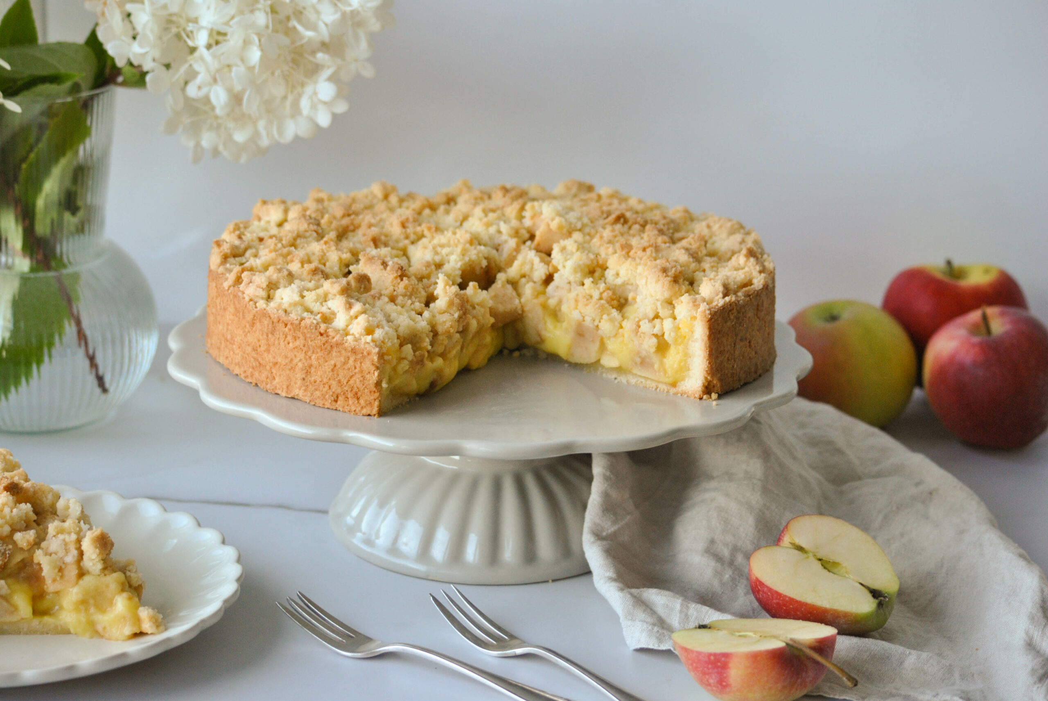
- What would a ruler say the golden cake crust at (483, 290) is, lengthwise?
- About 11 inches.
- How long do you think the white scalloped plate at (498, 408) is?
- Looks like 11 inches.
- I'd like the distance from the camera to the golden cake crust at (483, 290).
- It's roughly 31 inches from the lens.
